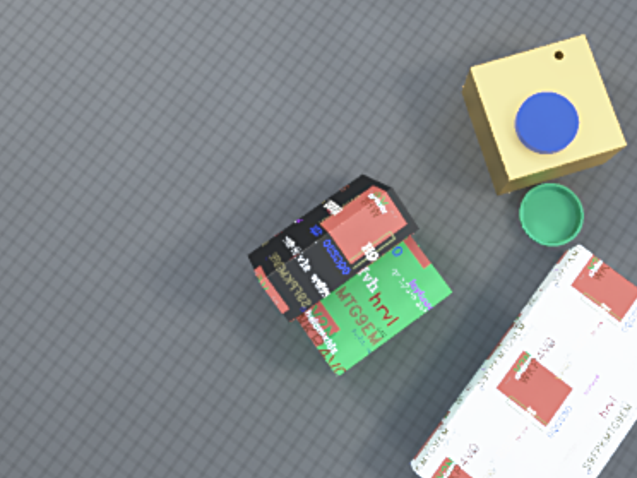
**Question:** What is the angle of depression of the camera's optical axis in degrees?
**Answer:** roughly 81 deg

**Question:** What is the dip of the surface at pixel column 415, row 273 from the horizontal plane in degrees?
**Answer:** roughly 0 deg

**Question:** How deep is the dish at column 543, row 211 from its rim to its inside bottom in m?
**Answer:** roughly 0.009 metres

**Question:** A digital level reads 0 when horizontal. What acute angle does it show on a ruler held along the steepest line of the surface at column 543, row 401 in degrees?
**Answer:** roughly 0 deg

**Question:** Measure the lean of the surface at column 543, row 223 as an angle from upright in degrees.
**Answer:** roughly 90 deg

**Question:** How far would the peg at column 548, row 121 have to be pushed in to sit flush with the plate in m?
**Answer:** roughly 0.010 metres

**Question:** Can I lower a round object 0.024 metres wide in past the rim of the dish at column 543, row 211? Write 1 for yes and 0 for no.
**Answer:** 1

